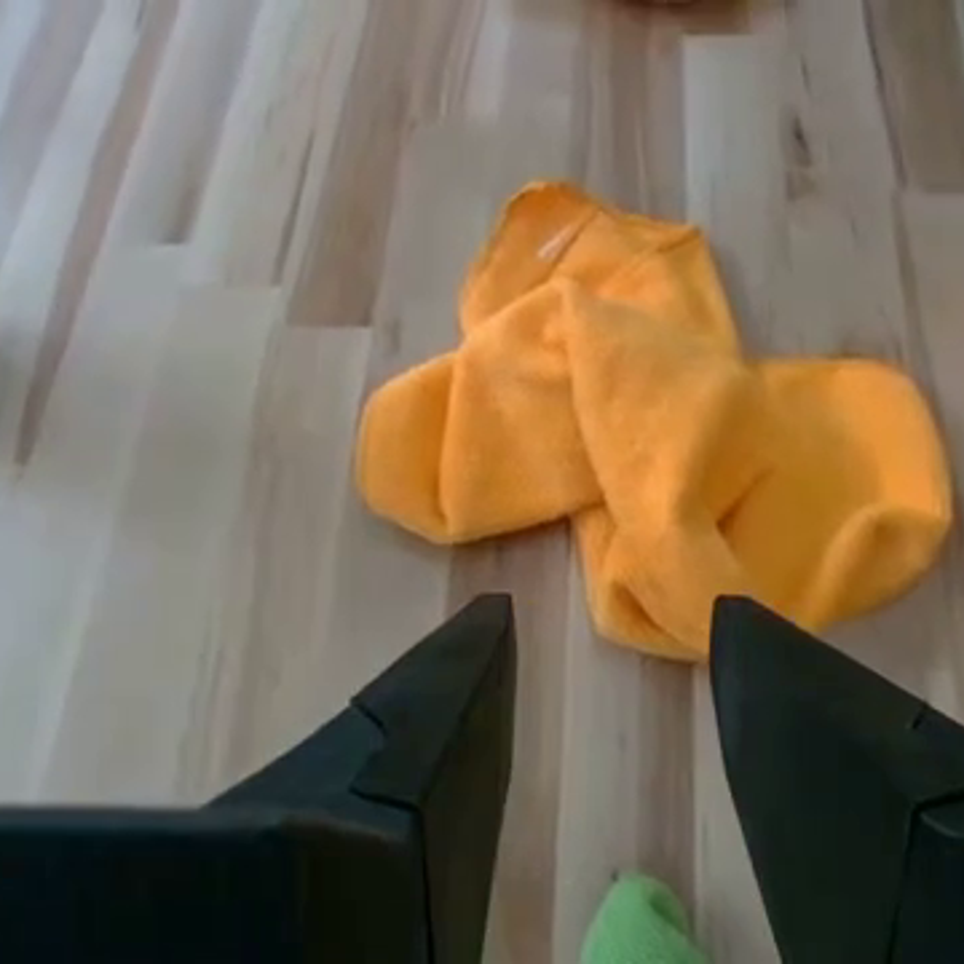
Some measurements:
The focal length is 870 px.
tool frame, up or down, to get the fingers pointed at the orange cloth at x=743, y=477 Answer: down
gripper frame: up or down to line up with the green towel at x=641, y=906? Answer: down
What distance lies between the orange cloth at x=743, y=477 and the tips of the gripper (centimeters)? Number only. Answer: 20.2
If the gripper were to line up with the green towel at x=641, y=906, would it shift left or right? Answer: right
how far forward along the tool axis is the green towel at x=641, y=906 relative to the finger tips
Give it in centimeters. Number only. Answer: 9.9
